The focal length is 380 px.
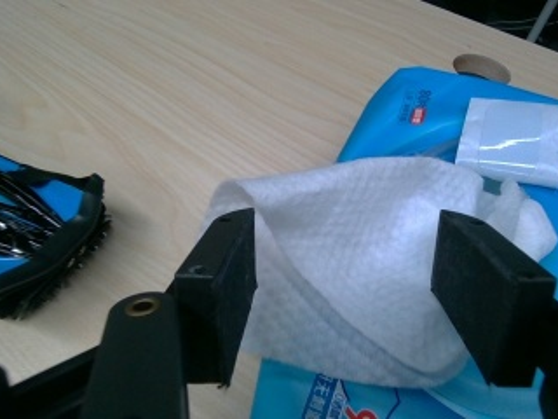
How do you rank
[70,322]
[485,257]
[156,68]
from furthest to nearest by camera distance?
[156,68], [70,322], [485,257]

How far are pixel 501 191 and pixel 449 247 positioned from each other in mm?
71

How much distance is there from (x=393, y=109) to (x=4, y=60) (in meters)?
0.291

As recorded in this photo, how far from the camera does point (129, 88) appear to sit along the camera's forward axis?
27.9 centimetres

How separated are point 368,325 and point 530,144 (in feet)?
0.352

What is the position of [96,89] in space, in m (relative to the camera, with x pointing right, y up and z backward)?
(-0.128, 0.084, -0.277)

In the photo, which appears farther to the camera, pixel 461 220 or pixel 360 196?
pixel 360 196

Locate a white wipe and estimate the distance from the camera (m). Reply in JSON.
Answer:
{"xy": [358, 236], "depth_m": 0.117}

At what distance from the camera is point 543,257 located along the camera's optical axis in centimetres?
12.4

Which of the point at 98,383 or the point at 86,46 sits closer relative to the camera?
the point at 98,383

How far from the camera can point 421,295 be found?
0.102m

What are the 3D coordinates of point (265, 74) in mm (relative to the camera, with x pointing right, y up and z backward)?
(-10, 104, -294)

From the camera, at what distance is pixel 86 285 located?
18.6 centimetres

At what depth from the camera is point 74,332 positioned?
17.2 cm

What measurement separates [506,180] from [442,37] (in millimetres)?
256

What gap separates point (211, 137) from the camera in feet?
0.820

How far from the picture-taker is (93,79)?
0.932 ft

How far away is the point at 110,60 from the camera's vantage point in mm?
300
